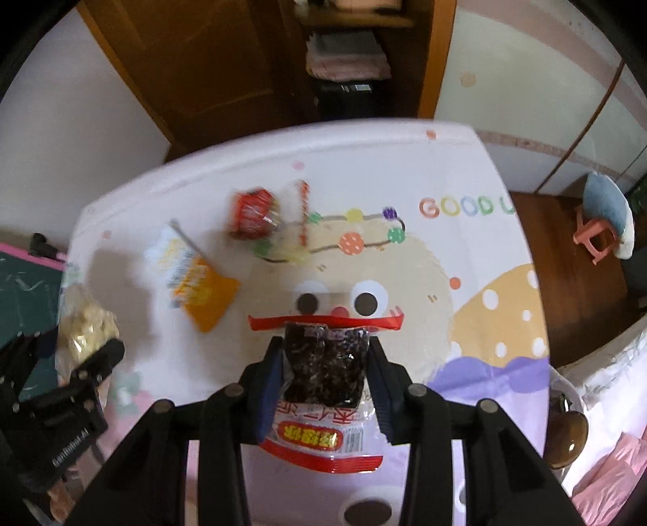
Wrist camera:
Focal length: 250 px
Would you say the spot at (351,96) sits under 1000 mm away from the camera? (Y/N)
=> Y
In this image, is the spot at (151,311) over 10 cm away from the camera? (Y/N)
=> Y
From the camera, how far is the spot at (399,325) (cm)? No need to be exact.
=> It's about 18 cm away.
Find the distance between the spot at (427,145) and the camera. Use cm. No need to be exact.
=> About 22 cm from the camera.
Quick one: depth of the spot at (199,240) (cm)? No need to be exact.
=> Around 22 cm.
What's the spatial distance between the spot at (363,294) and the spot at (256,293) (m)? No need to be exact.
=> My estimate is 0.09 m.
